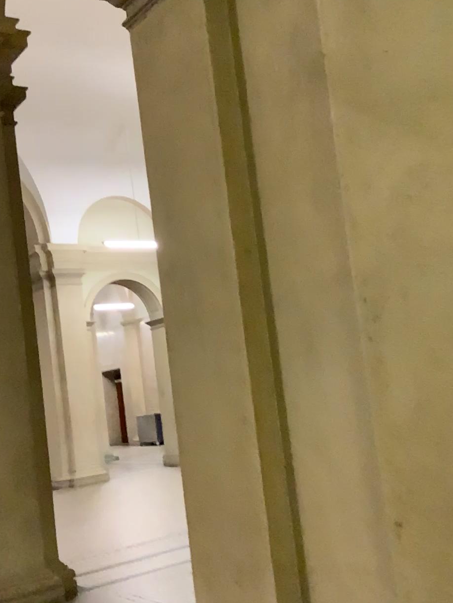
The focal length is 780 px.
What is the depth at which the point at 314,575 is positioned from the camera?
259 cm

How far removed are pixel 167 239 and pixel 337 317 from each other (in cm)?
90

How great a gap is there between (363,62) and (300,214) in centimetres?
56

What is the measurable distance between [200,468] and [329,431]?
0.65 metres

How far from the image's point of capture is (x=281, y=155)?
267cm

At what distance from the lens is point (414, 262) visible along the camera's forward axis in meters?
2.09

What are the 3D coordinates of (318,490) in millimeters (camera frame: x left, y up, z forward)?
(-303, -623, 2559)

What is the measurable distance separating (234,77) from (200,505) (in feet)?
5.18

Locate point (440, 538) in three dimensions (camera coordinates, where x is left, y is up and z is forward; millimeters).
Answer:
(-563, -624, 2035)

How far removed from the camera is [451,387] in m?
1.99

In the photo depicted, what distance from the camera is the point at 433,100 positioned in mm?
2013

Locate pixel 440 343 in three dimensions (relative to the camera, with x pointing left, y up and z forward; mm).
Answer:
(-555, -109, 2019)

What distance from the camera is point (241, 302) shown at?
2.76 metres

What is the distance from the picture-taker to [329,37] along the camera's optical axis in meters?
2.30

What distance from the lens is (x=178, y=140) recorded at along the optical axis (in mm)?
2991

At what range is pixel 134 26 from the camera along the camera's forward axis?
327 centimetres
